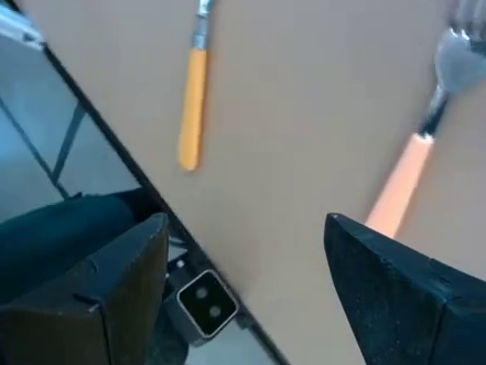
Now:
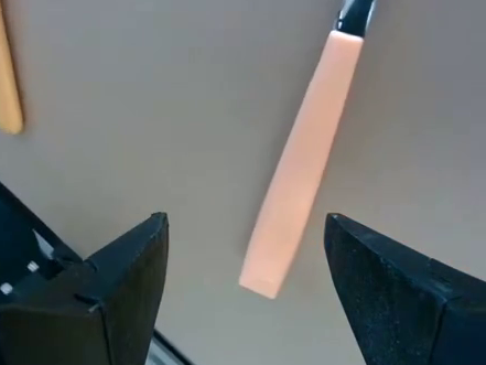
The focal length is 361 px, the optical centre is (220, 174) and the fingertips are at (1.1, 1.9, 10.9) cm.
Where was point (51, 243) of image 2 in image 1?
[189, 249]
